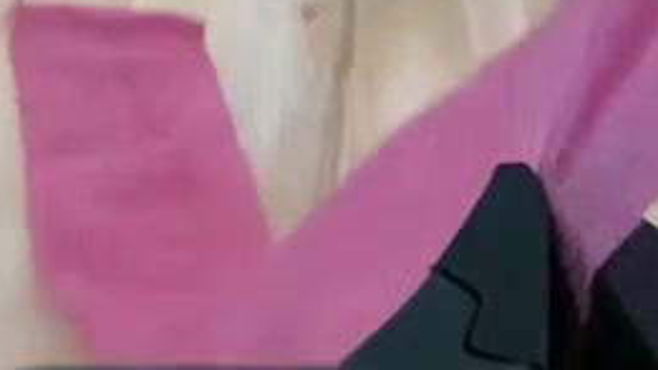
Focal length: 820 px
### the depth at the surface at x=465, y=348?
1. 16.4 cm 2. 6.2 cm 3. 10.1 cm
2

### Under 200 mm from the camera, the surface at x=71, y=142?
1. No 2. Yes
1

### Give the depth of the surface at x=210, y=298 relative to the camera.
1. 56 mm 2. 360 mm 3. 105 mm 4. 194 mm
2

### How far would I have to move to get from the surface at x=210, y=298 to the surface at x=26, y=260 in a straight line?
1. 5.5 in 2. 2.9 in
2

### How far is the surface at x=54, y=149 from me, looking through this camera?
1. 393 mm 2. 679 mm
1

